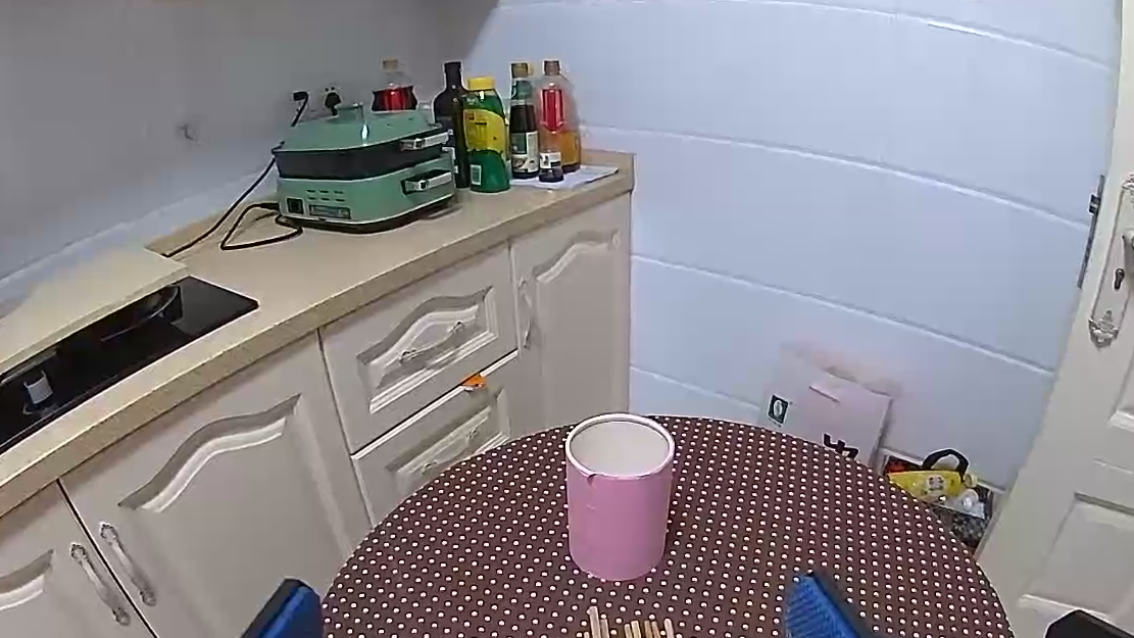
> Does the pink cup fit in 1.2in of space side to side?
no
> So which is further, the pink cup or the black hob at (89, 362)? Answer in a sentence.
The black hob sits farther back.
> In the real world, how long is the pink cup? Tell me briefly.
Approximately 5.2in.
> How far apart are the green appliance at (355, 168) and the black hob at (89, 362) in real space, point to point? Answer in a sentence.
They're about 20.5in apart.
